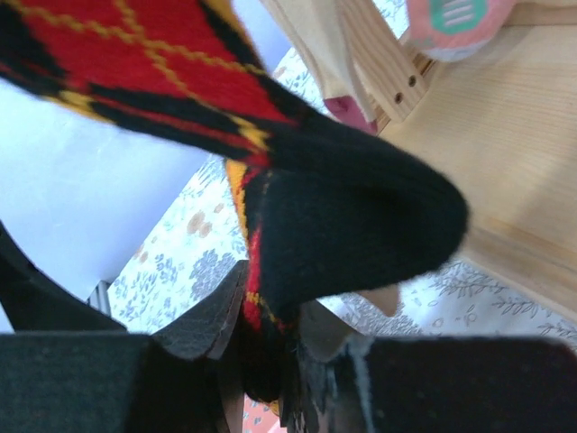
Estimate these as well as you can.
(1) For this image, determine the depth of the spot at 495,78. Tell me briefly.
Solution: Maybe 37.1 centimetres.
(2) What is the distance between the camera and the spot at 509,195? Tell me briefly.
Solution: 30.7 centimetres from the camera.
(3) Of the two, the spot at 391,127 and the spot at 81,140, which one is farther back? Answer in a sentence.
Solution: That would be the spot at 81,140.
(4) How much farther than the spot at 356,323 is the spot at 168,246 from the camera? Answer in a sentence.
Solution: The spot at 168,246 is farther by 29.7 centimetres.
